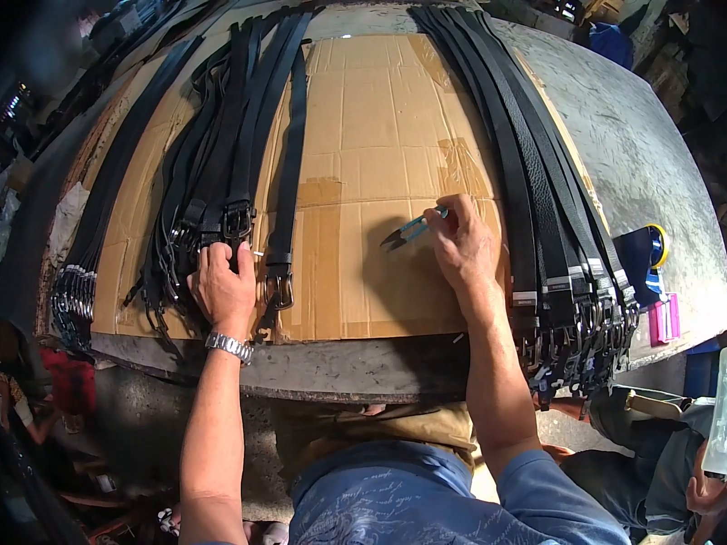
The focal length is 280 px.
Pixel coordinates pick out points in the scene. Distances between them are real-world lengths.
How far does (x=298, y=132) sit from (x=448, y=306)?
0.398 metres

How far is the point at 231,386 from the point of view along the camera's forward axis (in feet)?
1.005

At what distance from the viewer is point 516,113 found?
1.354ft

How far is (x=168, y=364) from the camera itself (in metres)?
0.383

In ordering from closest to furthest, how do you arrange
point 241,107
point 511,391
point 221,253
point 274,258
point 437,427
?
point 511,391 → point 221,253 → point 274,258 → point 437,427 → point 241,107

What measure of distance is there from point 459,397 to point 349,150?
424mm

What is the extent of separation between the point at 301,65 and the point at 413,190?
0.467 m

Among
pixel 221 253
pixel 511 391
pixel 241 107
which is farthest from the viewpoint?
pixel 241 107

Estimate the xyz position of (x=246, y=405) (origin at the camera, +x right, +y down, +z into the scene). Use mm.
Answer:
(-511, 566, 1033)

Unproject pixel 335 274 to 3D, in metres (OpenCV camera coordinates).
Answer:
(-0.039, 0.003, 0.390)

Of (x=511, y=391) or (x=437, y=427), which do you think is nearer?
(x=511, y=391)

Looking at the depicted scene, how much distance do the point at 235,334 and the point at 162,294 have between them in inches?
7.87

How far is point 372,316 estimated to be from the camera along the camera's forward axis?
0.366 meters

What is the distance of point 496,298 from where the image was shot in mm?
305

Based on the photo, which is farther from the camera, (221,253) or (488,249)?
(221,253)

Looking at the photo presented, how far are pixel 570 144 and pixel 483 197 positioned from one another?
0.287m

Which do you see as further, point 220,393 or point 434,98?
point 434,98

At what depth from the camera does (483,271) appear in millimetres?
306

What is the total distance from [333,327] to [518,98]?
1.846 ft

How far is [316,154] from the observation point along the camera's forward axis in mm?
446

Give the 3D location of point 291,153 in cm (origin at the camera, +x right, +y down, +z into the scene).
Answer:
(-12.8, -20.9, 44.9)

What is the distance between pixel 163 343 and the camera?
14.81 inches

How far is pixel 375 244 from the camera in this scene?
1.299 ft
